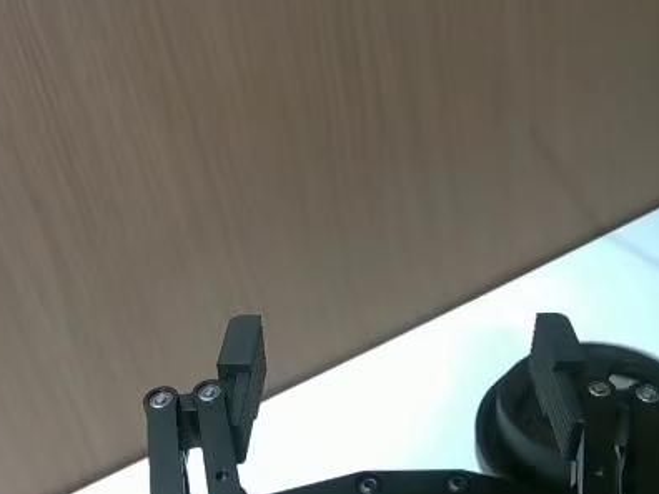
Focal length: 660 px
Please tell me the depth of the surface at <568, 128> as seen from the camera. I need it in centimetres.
around 49.9 centimetres

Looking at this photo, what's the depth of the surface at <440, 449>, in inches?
around 14.9 inches

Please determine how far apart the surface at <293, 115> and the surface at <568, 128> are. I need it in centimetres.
around 23.7 centimetres

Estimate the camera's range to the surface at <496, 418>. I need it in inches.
around 9.5 inches

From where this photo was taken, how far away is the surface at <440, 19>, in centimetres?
around 41.2 centimetres

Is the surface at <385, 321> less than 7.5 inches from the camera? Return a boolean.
false

